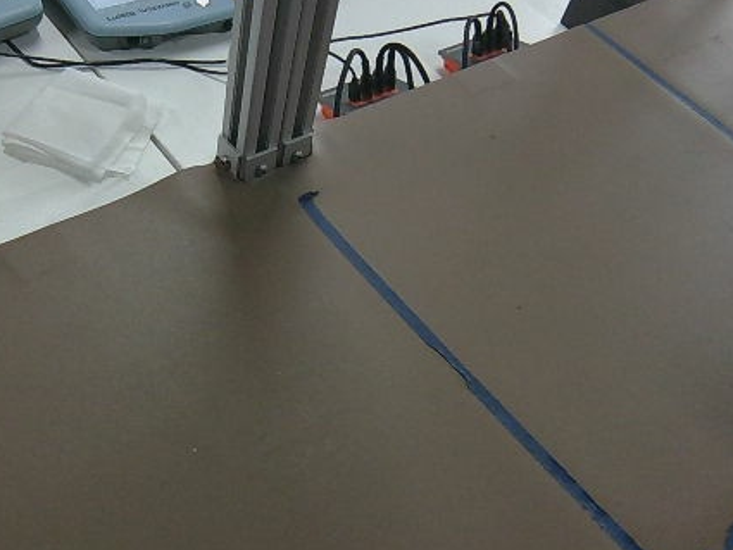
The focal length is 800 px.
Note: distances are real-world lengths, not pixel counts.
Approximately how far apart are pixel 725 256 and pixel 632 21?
1.034ft

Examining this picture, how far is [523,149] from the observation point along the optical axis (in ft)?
2.198

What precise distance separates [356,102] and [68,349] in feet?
1.363

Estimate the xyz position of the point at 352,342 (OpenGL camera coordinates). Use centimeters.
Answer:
(-0.9, -4.3, -50.7)

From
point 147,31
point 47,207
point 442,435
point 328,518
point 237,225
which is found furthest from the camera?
point 147,31

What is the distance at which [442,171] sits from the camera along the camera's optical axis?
630mm

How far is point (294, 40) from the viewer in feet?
1.646

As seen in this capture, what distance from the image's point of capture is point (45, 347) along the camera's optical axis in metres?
0.456

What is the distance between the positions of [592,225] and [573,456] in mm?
207

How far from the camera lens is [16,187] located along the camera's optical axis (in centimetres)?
65.9

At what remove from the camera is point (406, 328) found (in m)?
0.523

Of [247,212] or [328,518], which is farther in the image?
[247,212]

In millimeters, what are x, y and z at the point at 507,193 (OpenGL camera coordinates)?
(108, 62, -630)

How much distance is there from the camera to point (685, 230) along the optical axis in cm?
64.7

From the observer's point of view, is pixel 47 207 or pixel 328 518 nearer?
pixel 328 518

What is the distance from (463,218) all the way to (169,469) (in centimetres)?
29.0

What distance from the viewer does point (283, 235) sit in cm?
55.1

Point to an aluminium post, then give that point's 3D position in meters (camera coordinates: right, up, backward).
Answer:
(283, 33), at (-0.051, 0.148, -0.492)
